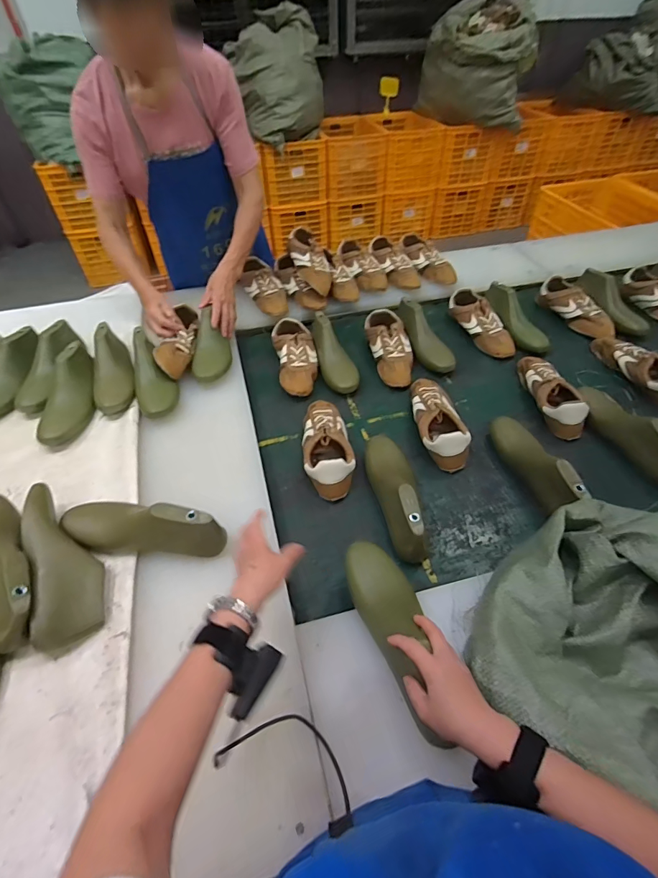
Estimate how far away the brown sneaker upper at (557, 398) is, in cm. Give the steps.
Endpoints: (527, 356), (578, 438)
True size ≈ 22.7 cm
Size in pixels = sqrt((578 - 527)^2 + (438 - 356)^2) = 97 px
Focal length ≈ 420 px
Distance = focal length * true size / size in pixels = 420 * 22.7 / 97 = 98.3 cm
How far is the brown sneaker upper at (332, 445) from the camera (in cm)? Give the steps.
Endpoints: (311, 403), (342, 499)
True size ≈ 21.1 cm
Size in pixels = sqrt((342 - 311)^2 + (499 - 403)^2) = 101 px
Distance = focal length * true size / size in pixels = 420 * 21.1 / 101 = 87.7 cm
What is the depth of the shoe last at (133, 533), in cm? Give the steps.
Endpoints: (60, 525), (225, 531)
True size ≈ 26.6 cm
Size in pixels = sqrt((225 - 60)^2 + (531 - 525)^2) = 165 px
Distance = focal length * true size / size in pixels = 420 * 26.6 / 165 = 67.7 cm
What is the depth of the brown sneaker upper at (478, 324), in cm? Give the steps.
Endpoints: (455, 291), (511, 358)
True size ≈ 24.1 cm
Size in pixels = sqrt((511 - 455)^2 + (358 - 291)^2) = 87 px
Distance = focal length * true size / size in pixels = 420 * 24.1 / 87 = 116.3 cm
